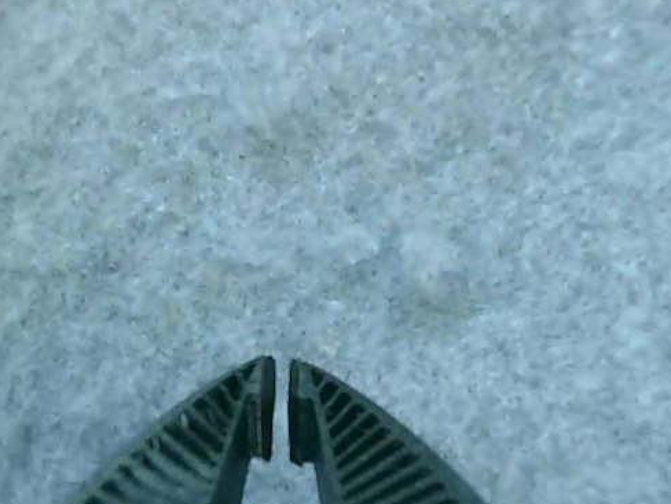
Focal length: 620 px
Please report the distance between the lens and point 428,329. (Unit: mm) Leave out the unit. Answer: 143
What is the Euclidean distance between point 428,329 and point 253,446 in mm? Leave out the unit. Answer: 52
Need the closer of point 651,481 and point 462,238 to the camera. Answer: point 651,481
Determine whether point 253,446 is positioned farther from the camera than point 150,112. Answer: no
